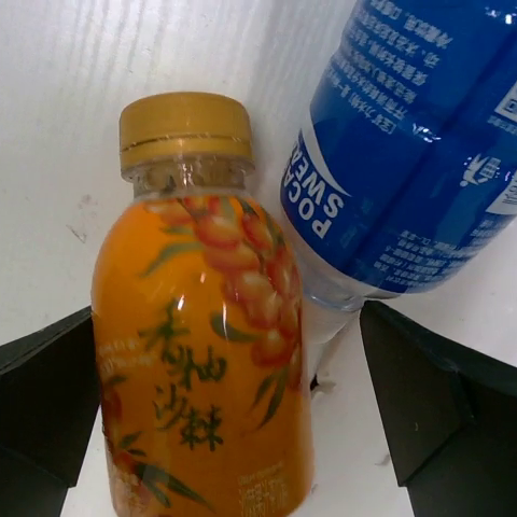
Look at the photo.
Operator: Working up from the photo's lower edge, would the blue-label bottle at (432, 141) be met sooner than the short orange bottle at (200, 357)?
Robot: No
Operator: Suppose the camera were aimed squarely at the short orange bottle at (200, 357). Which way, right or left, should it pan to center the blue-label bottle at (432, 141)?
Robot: Right
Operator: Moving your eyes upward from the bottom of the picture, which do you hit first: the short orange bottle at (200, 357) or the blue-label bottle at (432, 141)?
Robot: The short orange bottle
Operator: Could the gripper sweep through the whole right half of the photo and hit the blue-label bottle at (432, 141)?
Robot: Yes
